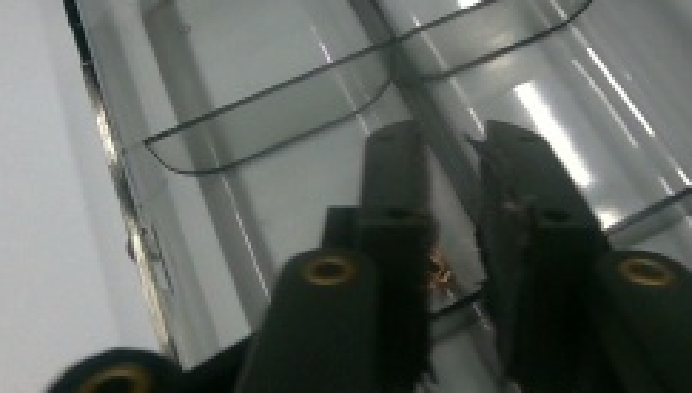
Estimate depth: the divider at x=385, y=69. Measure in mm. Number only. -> 146
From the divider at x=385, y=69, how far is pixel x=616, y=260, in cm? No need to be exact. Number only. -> 8
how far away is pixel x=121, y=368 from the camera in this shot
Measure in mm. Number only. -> 65
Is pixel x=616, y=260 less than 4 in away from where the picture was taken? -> Yep
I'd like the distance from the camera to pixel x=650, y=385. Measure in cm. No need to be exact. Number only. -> 6
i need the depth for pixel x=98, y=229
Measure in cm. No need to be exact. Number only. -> 16
